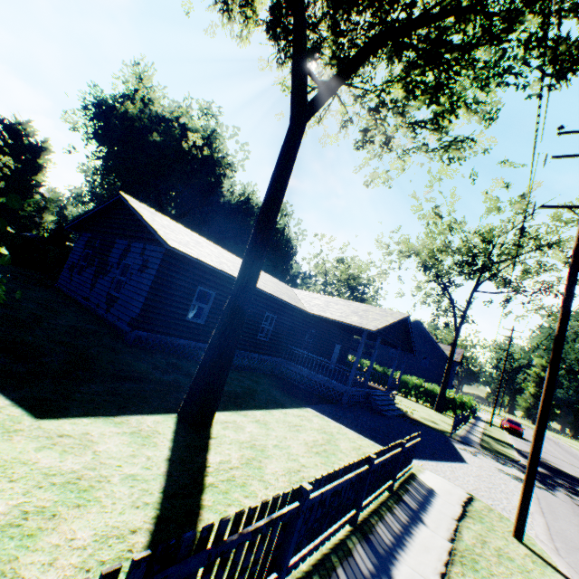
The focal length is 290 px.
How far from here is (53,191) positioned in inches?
2645

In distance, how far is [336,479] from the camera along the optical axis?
4.43 meters

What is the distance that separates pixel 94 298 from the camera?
13781 millimetres

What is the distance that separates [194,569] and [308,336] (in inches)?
1094

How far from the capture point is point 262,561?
10.4ft

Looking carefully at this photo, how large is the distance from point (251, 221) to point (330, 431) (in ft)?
139

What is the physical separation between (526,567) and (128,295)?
1414cm

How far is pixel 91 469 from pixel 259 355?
12.6m

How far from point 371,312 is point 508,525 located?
13.0m

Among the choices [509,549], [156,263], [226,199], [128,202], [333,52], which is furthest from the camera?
[226,199]

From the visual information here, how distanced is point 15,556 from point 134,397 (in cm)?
499

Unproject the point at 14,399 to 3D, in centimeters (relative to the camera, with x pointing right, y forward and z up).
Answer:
(-539, 568, -216)

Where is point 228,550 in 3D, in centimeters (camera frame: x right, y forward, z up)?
(-54, 257, -232)

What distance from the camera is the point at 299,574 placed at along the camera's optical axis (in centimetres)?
384

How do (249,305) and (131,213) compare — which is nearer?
(249,305)

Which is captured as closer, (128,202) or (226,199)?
(128,202)

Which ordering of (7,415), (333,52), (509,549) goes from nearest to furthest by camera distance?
1. (7,415)
2. (509,549)
3. (333,52)

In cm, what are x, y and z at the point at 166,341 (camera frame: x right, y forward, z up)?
(-528, 1246, -224)

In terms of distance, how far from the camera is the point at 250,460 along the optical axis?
650 cm

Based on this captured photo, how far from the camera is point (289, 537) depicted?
3436 mm

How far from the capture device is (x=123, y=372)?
8938mm

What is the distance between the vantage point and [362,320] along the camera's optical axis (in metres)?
17.3
